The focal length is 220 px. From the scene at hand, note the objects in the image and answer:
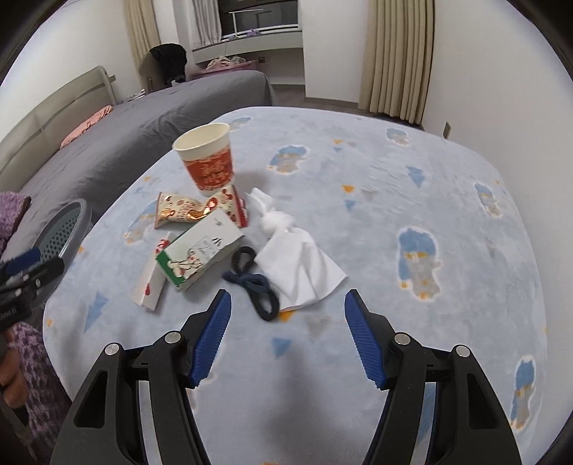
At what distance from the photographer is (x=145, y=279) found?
18.1 centimetres

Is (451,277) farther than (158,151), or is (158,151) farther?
(158,151)

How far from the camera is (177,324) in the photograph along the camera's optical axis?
17.1 centimetres

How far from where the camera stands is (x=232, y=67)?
1626 millimetres

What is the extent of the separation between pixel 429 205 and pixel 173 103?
885 millimetres

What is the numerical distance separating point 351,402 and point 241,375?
3.38 inches

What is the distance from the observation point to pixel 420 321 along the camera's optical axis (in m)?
0.16

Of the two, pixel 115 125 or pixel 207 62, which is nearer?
pixel 115 125

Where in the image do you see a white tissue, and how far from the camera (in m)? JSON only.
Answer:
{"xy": [297, 265], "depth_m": 0.178}

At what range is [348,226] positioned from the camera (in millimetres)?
227

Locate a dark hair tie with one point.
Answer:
(254, 286)

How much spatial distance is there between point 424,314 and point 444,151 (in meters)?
0.36

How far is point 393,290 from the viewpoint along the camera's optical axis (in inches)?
7.01

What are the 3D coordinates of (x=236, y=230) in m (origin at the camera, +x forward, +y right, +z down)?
(0.201, -0.047, -0.013)

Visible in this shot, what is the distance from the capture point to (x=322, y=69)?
143.9cm

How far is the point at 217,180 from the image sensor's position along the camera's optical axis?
25.7cm

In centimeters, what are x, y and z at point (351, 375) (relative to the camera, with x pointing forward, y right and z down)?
(13.9, 4.8, 9.8)

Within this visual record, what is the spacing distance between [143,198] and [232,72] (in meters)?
1.08

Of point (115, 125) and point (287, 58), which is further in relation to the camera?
point (287, 58)
